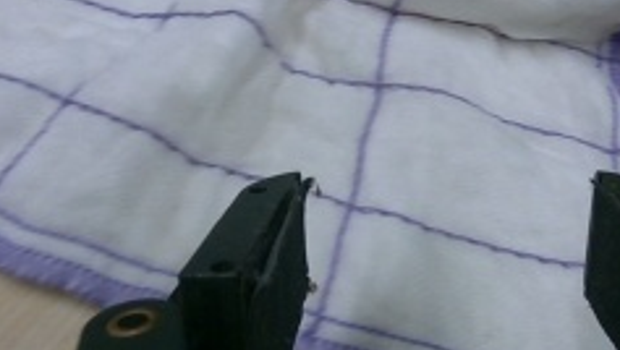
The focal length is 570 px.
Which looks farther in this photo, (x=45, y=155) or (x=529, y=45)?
(x=529, y=45)

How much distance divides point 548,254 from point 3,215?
0.14 metres

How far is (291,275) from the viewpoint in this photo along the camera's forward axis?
92 mm

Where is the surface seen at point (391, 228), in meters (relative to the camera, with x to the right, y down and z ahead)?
(0.023, 0.015, 0.155)

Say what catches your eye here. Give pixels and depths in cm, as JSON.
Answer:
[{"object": "cloth", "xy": [307, 82], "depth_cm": 18.5}]

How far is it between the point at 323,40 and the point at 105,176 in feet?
0.27

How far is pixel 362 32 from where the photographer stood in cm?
19.7

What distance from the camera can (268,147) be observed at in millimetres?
171

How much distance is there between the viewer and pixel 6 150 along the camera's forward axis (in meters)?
0.17

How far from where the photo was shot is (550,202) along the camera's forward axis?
0.520 ft

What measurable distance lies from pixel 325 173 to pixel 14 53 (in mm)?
106

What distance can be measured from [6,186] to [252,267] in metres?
0.12

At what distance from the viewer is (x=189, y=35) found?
0.20m

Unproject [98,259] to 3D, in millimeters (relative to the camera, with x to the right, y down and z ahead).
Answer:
(-52, 21, 152)

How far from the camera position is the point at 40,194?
0.536 ft

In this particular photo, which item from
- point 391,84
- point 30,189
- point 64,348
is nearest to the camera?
point 64,348

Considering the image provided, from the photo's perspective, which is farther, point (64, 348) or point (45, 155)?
point (45, 155)

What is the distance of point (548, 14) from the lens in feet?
0.62
